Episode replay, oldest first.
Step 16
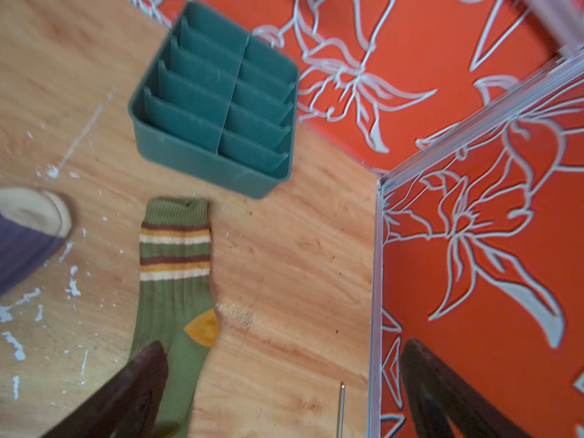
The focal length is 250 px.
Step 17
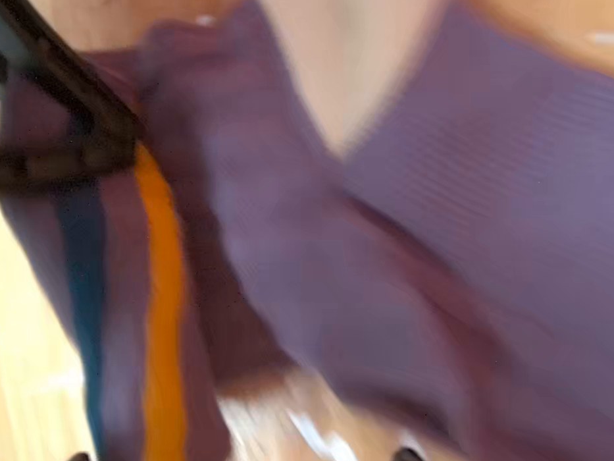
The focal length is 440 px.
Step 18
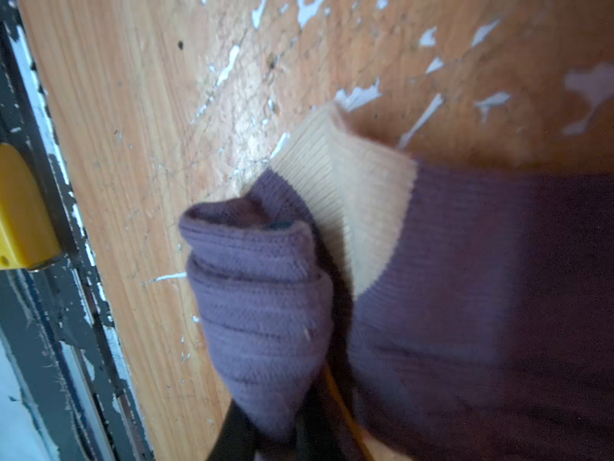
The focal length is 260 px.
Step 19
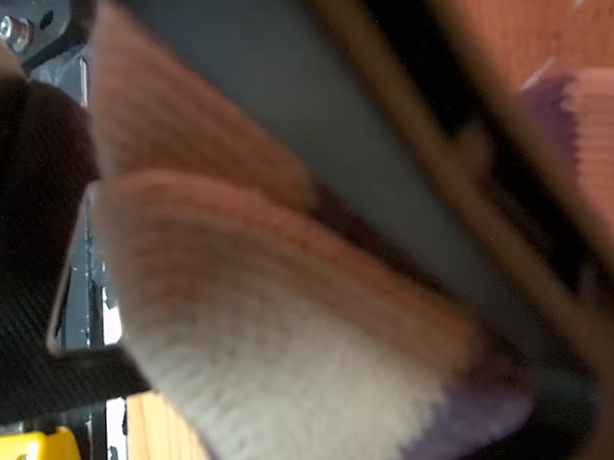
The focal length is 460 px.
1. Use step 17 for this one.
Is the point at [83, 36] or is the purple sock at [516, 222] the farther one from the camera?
The point at [83, 36], it's more distant.
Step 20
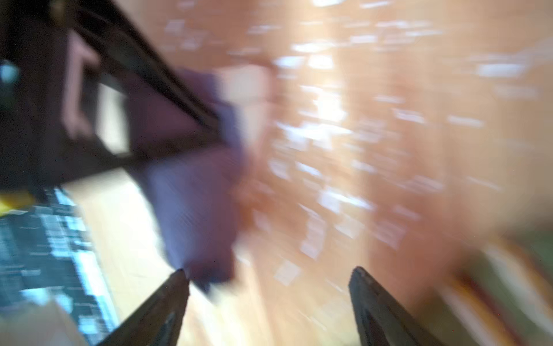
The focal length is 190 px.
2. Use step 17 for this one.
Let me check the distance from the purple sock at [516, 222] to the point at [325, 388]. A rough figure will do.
Straight line: 6 centimeters.
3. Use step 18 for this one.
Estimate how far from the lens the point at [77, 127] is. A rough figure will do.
About 10 centimeters.
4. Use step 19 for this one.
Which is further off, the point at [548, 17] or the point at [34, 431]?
The point at [34, 431] is further.
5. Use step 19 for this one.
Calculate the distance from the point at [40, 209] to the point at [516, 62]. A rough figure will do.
I'd say 10 centimeters.
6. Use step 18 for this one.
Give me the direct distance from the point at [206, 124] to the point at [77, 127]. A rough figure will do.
Estimated: 6 centimeters.
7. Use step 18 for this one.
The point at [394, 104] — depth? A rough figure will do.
I'd say 8 centimeters.
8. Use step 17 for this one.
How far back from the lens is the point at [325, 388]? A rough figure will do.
The depth is 13 centimeters.
